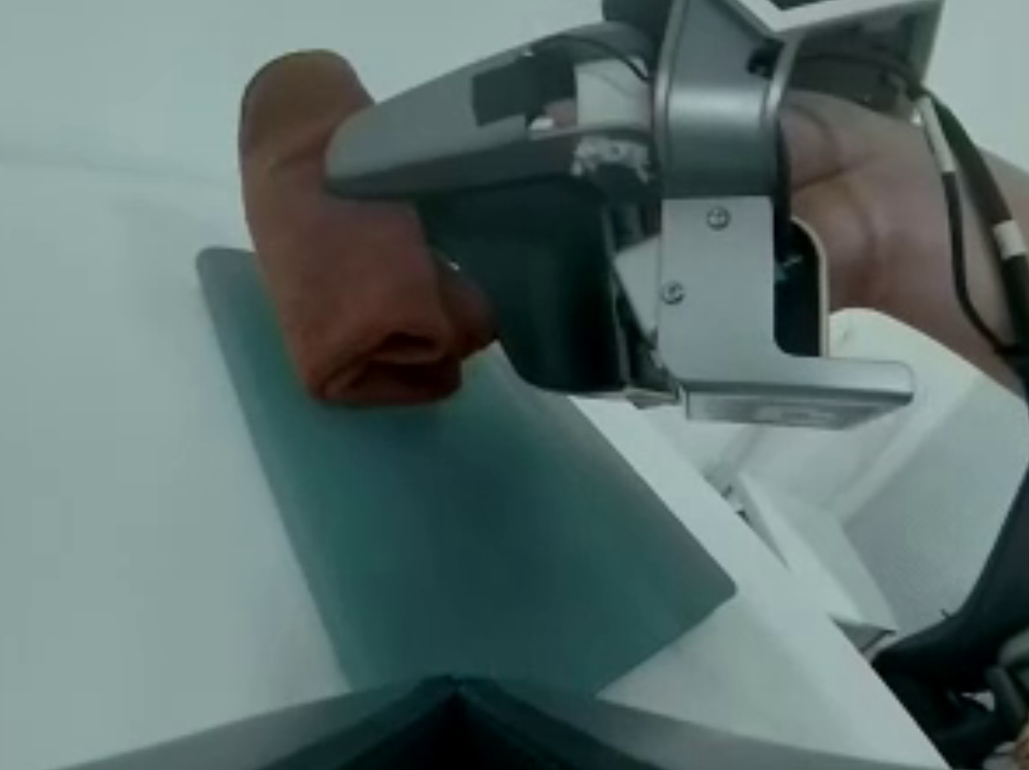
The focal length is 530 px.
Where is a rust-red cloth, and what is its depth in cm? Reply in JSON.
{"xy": [376, 327], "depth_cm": 14.9}
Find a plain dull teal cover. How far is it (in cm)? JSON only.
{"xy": [509, 586], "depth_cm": 15.4}
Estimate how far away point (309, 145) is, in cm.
17.3
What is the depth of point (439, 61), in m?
0.320
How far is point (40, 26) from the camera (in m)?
0.193
